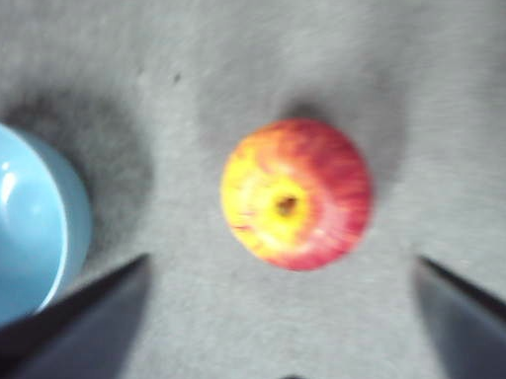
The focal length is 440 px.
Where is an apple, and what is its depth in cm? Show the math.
Pixel: (296, 193)
Edge pixels: (230, 227), (364, 160)
Apparent size = √((364 - 230)² + (227 - 160)²) = 150 px
True size ≈ 7.2 cm
Depth = focal length × true size / apparent size = 440 × 7.2 / 150 = 21.1 cm
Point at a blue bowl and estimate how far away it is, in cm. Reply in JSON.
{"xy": [27, 226], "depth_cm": 29.5}
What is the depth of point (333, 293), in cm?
26.3
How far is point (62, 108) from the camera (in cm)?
28.6
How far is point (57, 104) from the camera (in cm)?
28.6
